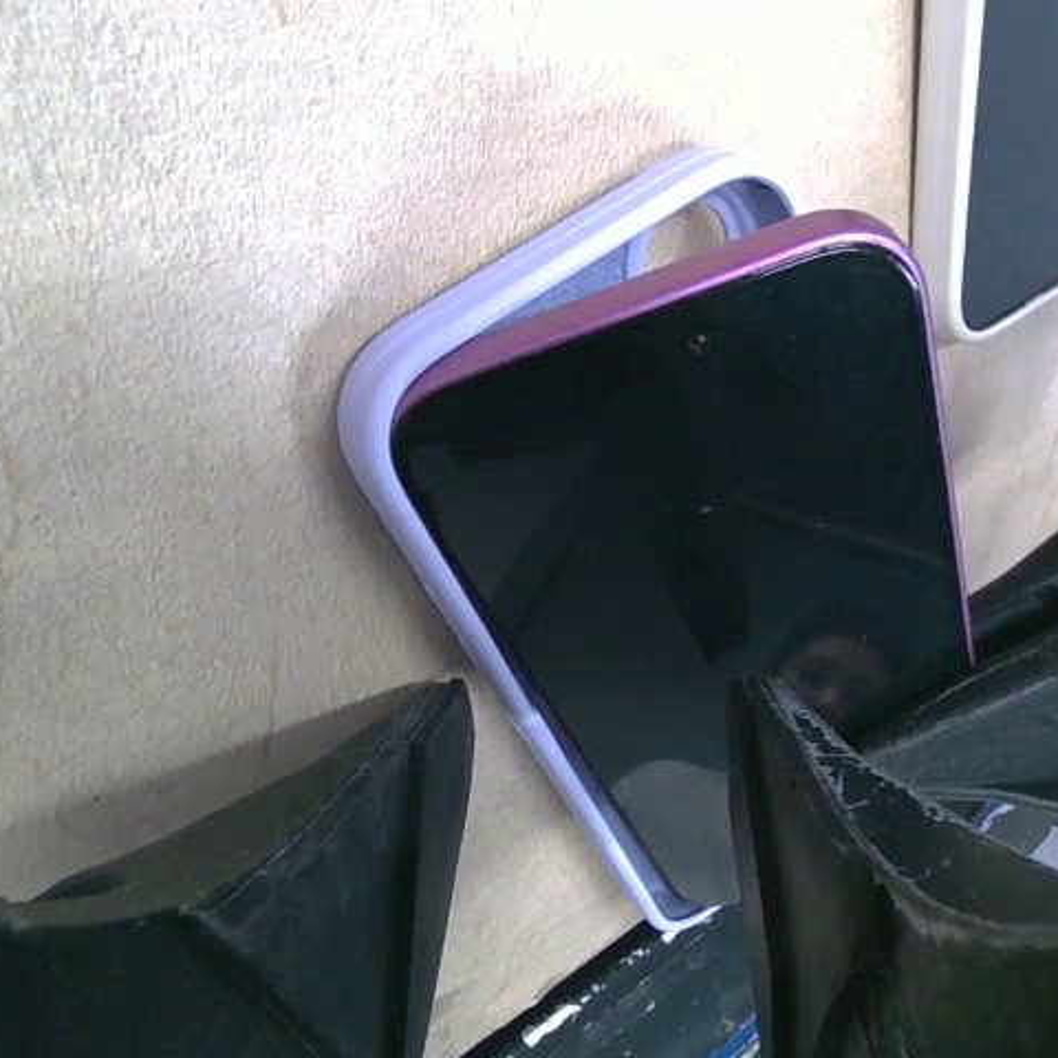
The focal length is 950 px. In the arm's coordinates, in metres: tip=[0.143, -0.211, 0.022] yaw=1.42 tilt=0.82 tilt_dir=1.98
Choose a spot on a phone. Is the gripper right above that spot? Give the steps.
Phone: at (673, 461)
Where the gripper would land: (590, 690)
Offset right in the picture ≈ 0.003 m
Offset up in the picture ≈ 0.042 m
Picture right, in the arm's axes = (cos(yaw), sin(yaw)) = (cos(1.42), sin(1.42)) = (0.150, 0.989)
Picture up, in the arm's axes = (-sin(yaw), cos(yaw)) = (-0.989, 0.150)
Move = offset right × picture right + offset up × picture up = 0.003 × (0.150, 0.989) + 0.042 × (-0.989, 0.150) = (-0.041, 0.009) m
Goal = tip + move = (0.143, -0.211) + (-0.041, 0.009) = (0.102, -0.202) m
Distance to move = √((-0.041)² + 0.009²) = 0.042 m
Lined up (within 0.02 m)? 0.042 ≥ 0.02, so no
